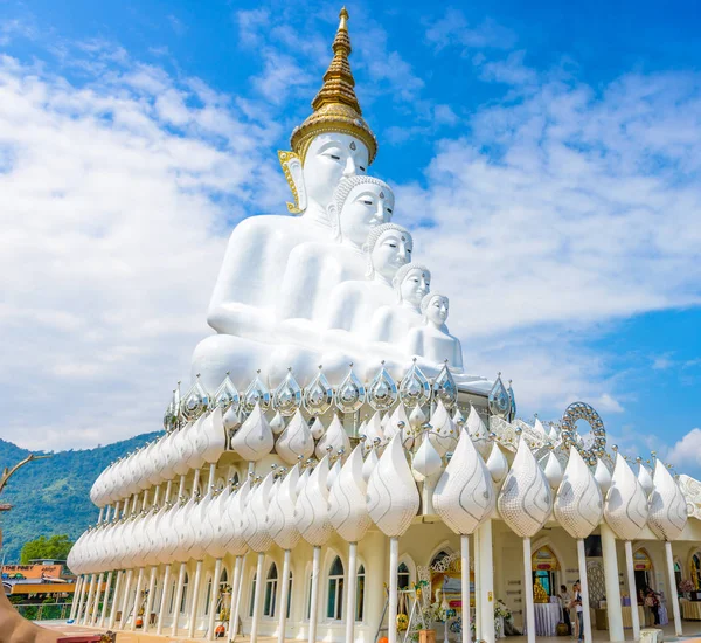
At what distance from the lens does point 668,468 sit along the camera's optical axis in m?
15.8

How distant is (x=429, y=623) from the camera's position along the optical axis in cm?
1330

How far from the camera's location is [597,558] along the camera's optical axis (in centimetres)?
1692

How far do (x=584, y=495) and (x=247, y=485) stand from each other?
8.09 metres

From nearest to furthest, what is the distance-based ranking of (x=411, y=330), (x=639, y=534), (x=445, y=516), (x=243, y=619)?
(x=445, y=516) → (x=639, y=534) → (x=243, y=619) → (x=411, y=330)

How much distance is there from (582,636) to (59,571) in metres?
49.9

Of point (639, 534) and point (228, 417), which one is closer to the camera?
point (639, 534)

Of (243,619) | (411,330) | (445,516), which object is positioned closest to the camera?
(445,516)

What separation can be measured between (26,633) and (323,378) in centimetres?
1581

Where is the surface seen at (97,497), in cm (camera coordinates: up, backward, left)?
(-746, -2773, 1072)

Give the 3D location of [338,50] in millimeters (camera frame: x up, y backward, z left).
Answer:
(13762, -33281, 624)

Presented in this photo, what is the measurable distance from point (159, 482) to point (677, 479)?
16.1 m

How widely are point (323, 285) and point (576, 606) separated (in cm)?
1396

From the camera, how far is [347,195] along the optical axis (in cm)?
2661

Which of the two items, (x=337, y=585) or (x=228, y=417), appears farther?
(x=228, y=417)

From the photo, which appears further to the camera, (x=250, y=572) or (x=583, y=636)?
(x=250, y=572)

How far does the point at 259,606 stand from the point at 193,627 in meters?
1.88

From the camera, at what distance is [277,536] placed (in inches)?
590

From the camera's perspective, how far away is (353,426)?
69.9ft

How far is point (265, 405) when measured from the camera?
66.7 feet

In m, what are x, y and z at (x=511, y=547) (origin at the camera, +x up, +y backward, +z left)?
(-5.81, -16.81, -4.13)

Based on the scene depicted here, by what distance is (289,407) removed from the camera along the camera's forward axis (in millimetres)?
20219

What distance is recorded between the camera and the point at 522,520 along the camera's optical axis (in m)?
12.7
